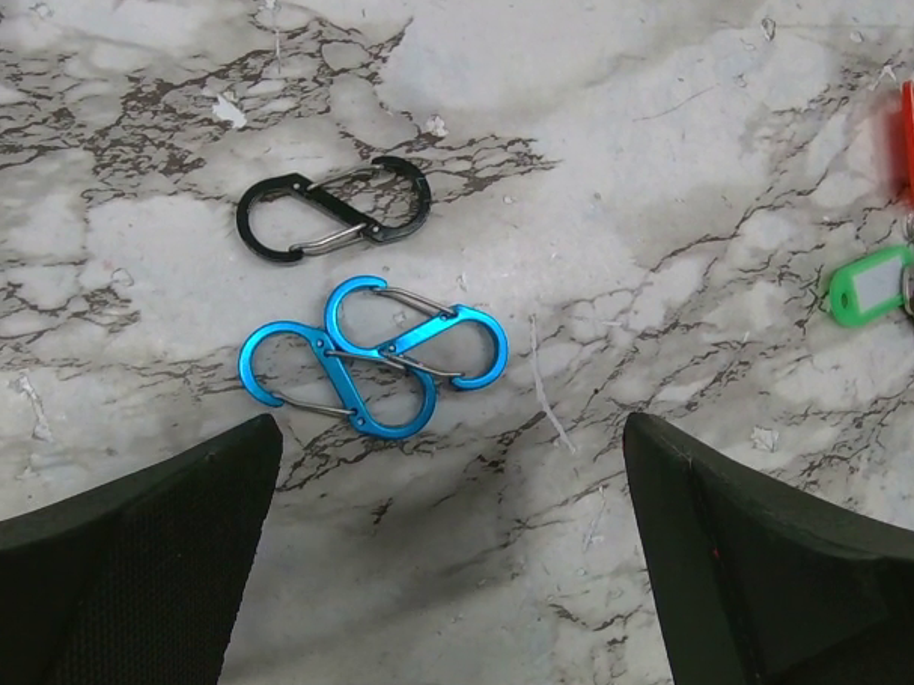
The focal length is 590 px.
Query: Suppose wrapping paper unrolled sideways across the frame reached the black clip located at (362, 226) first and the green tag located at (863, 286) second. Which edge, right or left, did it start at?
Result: left
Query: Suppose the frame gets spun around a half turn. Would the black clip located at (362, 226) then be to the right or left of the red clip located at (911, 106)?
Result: right
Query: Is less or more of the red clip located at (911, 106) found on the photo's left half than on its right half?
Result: less
